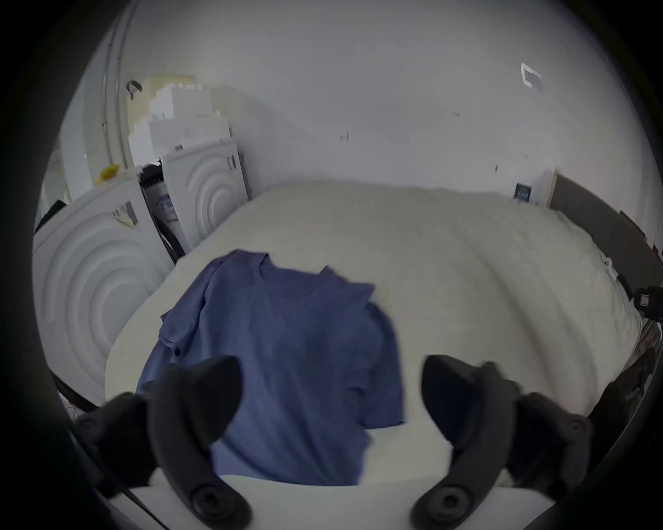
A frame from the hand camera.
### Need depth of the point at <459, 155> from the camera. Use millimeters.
874 millimeters.

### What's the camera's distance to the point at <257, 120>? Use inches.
35.1 inches.

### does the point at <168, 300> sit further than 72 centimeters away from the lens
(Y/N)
N.

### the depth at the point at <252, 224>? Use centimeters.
61.9 centimeters.

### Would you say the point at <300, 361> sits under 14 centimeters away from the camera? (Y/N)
N.

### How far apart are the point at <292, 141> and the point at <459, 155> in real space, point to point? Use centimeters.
97.5 centimeters.

